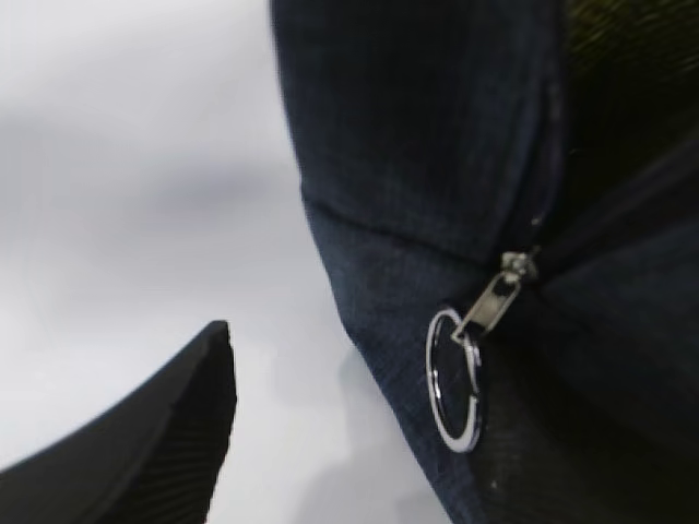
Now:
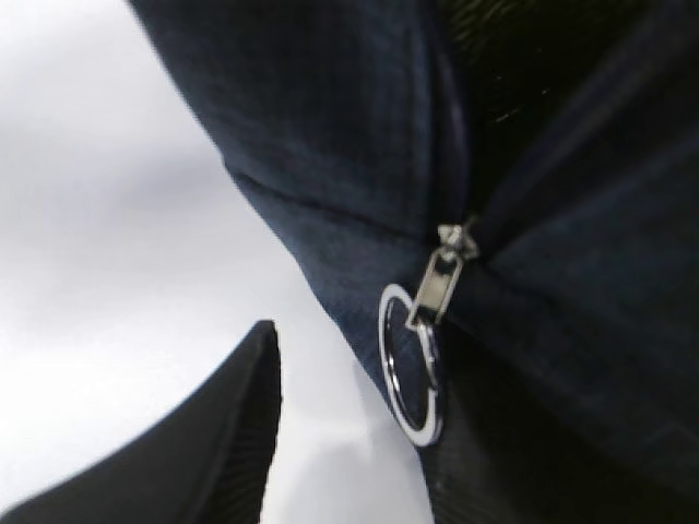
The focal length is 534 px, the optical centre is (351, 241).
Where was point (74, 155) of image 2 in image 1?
[121, 158]
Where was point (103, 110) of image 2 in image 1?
[150, 118]
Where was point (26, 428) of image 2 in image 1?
[63, 415]
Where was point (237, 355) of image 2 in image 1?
on the gripper
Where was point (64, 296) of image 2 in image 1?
[106, 291]
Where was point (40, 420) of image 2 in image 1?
[78, 408]
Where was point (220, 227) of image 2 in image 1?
[256, 238]
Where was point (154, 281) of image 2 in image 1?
[192, 284]
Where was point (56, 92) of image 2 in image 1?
[106, 96]
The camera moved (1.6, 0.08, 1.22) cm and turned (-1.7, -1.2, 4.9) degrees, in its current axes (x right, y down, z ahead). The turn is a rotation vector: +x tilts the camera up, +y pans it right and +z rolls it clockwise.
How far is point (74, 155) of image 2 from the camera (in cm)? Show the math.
Same point in image 1: (121, 158)
Lens distortion: small
Without the rotation = (121, 158) rotated by (1.7, 1.2, -4.9) degrees = (126, 162)
Parallax in x = 126 - 74 = 52 px
Pixels from centre = 126 - 351 = -225 px
Depth = (focal length × move right - pixels from centre × move ahead) / parallax = (534 × 1.6 - (-225) × 1.22) / 52 = (854.4 - (-274.5)) / 52 = 1128.9 / 52 = 21.7 cm
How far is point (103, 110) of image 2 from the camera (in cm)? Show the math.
Same point in image 1: (150, 118)
Lens distortion: small
Without the rotation = (150, 118) rotated by (1.7, 1.2, -4.9) degrees = (151, 119)
Parallax in x = 151 - 103 = 48 px
Pixels from centre = 151 - 351 = -200 px
Depth = (focal length × move right - pixels from centre × move ahead) / parallax = (534 × 1.6 - (-200) × 1.22) / 48 = (854.4 - (-244)) / 48 = 1098.4 / 48 = 22.9 cm
